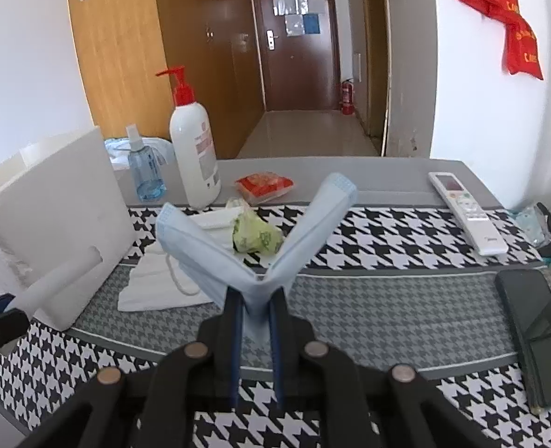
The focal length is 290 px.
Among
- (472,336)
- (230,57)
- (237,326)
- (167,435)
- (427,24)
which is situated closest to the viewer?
(167,435)

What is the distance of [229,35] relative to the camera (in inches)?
82.34

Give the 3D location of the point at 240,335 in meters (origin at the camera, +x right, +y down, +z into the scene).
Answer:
(-0.011, 0.037, 0.089)

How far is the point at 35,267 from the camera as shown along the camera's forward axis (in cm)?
19.0

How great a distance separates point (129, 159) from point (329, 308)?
362 millimetres

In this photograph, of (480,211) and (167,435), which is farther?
(480,211)

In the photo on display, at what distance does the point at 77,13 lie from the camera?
0.976 m

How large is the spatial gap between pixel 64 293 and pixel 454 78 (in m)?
1.434

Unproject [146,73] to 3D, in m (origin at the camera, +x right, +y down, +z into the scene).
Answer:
(-0.652, -0.778, 1.222)

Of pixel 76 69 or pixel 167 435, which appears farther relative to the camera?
pixel 76 69

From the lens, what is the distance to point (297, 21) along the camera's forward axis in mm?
2941

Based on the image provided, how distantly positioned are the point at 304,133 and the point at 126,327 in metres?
2.879

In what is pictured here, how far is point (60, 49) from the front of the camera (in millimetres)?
1001

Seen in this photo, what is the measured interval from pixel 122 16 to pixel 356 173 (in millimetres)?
1454

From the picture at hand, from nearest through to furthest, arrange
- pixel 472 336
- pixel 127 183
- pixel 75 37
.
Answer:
pixel 472 336 → pixel 127 183 → pixel 75 37

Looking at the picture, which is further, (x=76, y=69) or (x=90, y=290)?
(x=76, y=69)

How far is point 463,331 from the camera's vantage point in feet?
0.673

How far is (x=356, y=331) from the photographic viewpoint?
0.226 meters

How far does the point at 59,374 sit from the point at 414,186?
0.519m

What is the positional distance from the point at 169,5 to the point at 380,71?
192.5cm

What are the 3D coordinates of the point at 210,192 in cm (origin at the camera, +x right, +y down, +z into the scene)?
(-9.3, -4.4, 39.9)

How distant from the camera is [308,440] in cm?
15.3

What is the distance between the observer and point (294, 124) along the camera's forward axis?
3.161 meters
